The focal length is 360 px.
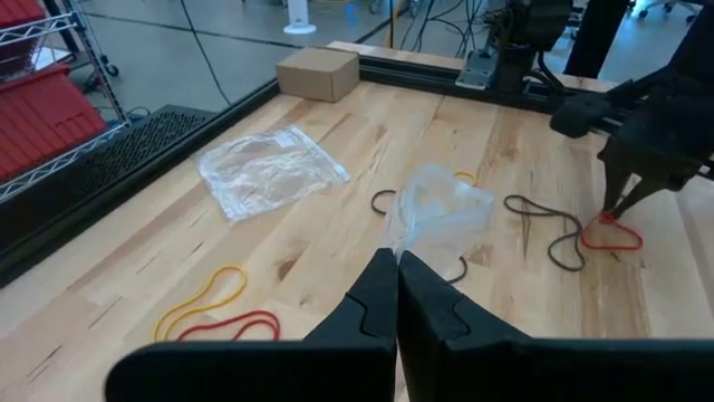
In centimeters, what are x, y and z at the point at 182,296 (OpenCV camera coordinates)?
(-15.8, 8.2, 32.0)

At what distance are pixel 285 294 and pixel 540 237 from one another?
0.262 metres

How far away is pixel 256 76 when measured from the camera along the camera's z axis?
8.767 feet

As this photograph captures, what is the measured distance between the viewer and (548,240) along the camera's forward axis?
0.370m

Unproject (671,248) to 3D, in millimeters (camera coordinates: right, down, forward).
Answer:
(313, 44, 360)

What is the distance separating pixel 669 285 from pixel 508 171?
0.199 m

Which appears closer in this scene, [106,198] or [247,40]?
[106,198]

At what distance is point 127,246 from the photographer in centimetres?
36.5

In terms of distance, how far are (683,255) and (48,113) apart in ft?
4.813

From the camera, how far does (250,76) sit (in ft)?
8.767

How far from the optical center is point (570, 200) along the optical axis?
41.7 centimetres

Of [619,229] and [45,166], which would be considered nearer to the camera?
[619,229]

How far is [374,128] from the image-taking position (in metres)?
0.541

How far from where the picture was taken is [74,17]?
980 millimetres

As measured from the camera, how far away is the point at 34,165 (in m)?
1.025

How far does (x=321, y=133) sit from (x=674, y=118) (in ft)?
1.297

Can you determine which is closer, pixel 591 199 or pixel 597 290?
pixel 597 290

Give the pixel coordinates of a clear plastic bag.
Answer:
(440, 218)
